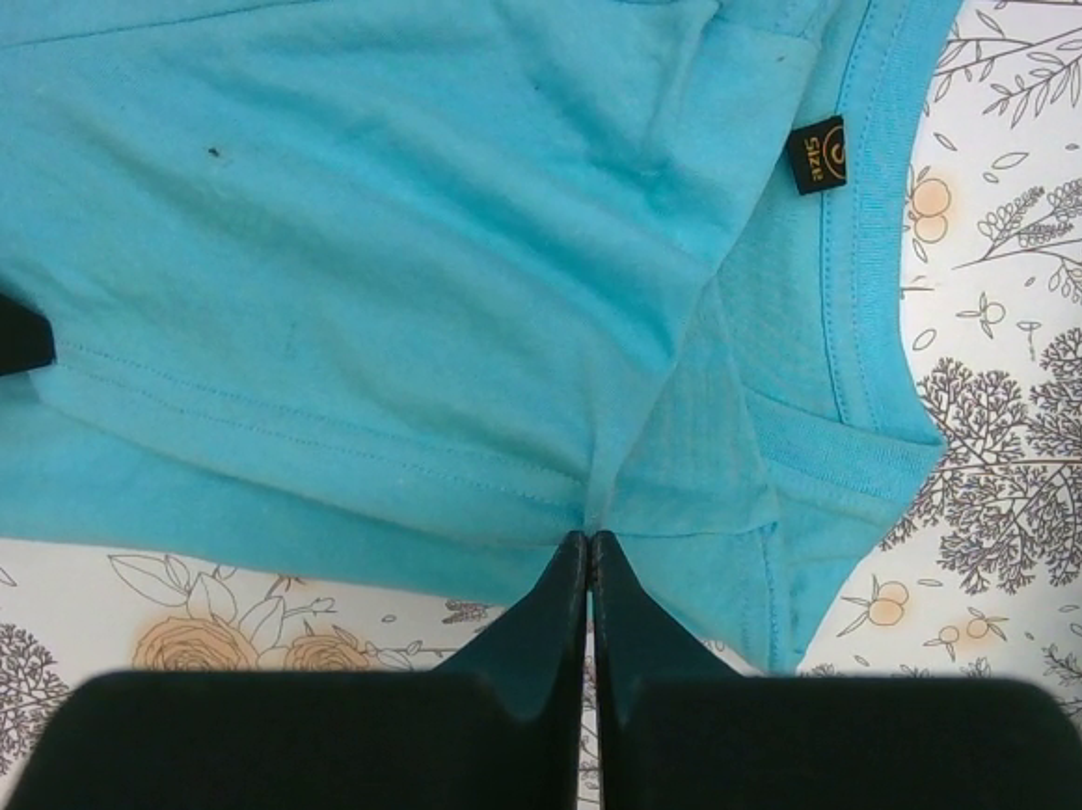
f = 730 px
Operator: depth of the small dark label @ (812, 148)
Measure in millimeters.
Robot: The depth is 179mm.
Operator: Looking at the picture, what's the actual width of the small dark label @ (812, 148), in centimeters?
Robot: roughly 1.4cm
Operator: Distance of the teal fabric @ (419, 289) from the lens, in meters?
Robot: About 0.178m from the camera.
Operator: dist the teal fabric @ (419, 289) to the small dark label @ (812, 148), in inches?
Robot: Straight line: 4.0in.
